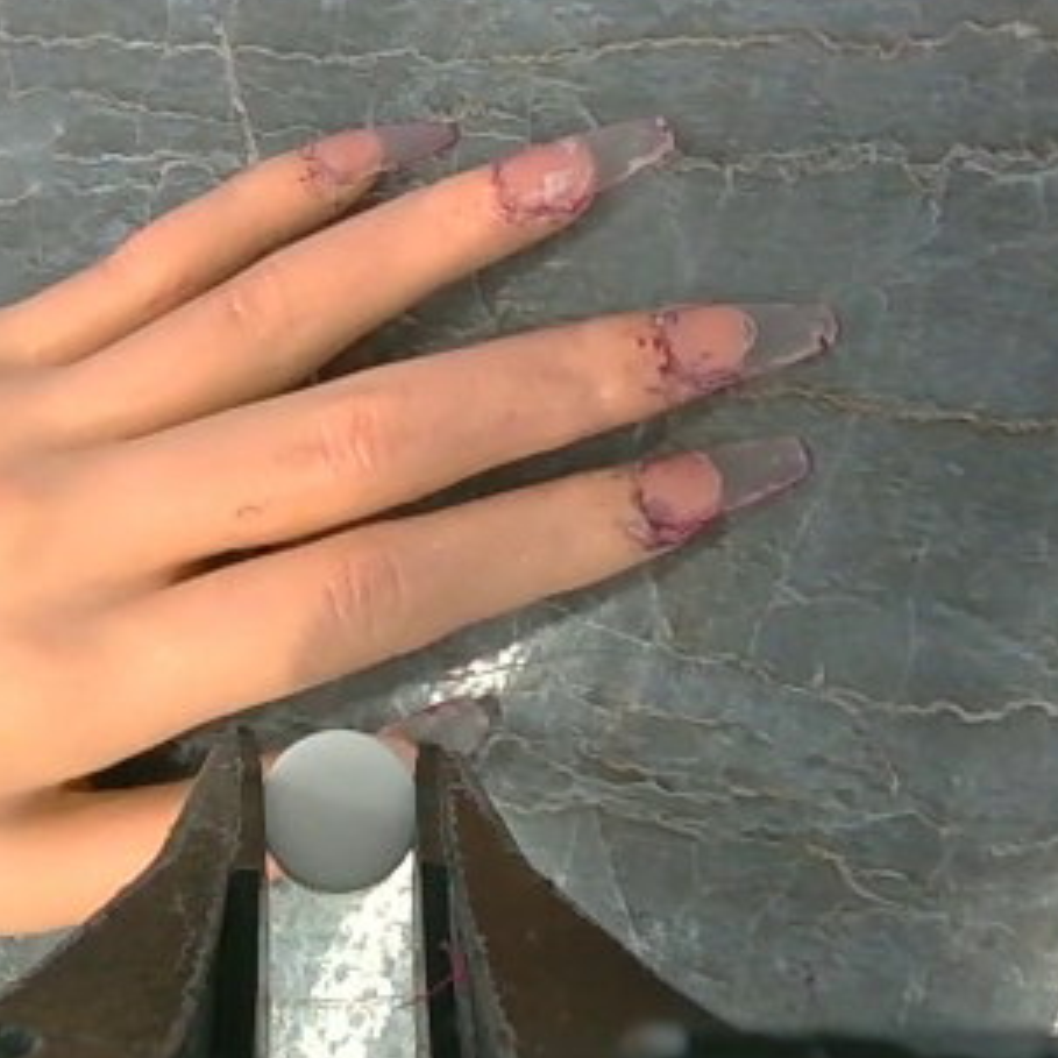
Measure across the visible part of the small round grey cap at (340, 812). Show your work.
Actual size: about 1.5 cm
Opposite edges: (340, 731), (340, 892)
Apparent size = 892 - 731 = 161 px
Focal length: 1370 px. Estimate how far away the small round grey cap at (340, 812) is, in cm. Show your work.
Depth = focal length * actual size / apparent size = 1370 * 1.5 / 161 = 12.8 cm
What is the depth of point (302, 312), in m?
0.180
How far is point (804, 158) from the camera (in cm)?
17.7
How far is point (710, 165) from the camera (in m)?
0.182
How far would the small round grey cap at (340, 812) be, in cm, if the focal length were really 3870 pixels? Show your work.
Depth = focal length * actual size / apparent size = 3870 * 1.5 / 161 = 36.1 cm
